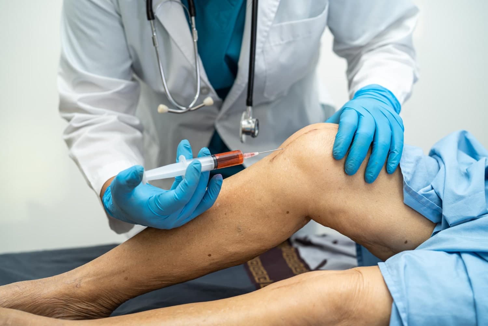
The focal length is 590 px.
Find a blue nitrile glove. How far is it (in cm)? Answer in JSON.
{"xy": [162, 200], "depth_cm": 73.0}
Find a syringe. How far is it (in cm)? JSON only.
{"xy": [205, 163], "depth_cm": 74.1}
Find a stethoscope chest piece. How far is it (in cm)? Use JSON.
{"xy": [248, 125], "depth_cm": 92.4}
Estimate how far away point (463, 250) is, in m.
0.707
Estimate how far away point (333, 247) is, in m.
1.092
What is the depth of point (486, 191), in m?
0.755
